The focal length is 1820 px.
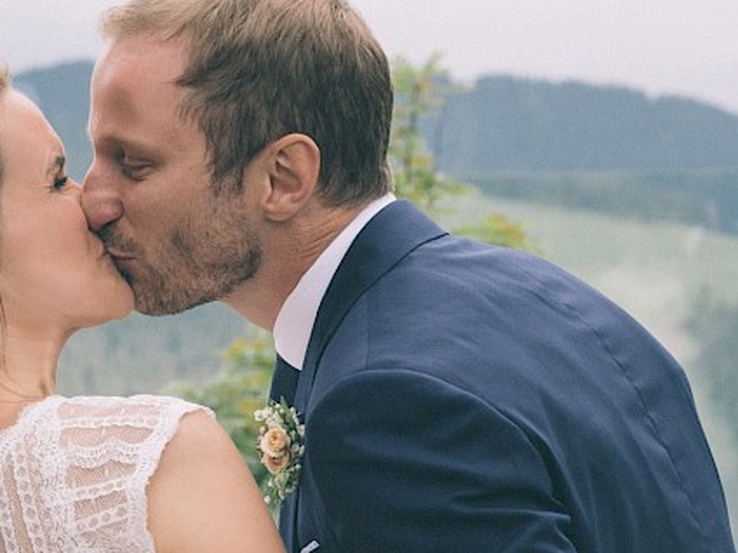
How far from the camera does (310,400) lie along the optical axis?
210 cm

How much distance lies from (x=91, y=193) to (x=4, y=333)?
8.7 inches

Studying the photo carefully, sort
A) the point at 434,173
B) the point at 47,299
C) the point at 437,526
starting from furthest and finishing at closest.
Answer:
the point at 434,173
the point at 47,299
the point at 437,526

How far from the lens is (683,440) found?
2139 millimetres

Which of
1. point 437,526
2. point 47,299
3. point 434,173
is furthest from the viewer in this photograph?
point 434,173

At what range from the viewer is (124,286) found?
2.34 metres

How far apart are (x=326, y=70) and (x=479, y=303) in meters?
0.38

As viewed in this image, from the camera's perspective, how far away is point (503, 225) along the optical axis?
5.73 m

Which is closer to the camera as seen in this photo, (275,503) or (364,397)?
(364,397)

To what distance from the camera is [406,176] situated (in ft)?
17.8

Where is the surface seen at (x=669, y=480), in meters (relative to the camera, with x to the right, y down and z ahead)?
(0.34, 0.23, 2.08)

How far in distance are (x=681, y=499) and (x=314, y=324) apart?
48 centimetres

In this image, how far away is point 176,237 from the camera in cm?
230

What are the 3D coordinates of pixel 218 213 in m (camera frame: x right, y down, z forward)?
(-0.19, -0.08, 2.28)

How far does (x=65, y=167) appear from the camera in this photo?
2.33 metres

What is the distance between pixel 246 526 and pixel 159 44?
0.62m

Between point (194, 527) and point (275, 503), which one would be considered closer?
point (194, 527)

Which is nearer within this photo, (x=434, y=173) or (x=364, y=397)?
(x=364, y=397)

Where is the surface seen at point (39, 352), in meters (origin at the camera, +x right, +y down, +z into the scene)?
(-0.41, 0.09, 2.24)

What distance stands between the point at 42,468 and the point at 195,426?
0.60 ft

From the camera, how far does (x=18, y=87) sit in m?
2.32

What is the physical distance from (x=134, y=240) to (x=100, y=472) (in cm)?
37

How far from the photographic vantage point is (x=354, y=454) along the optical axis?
1913mm
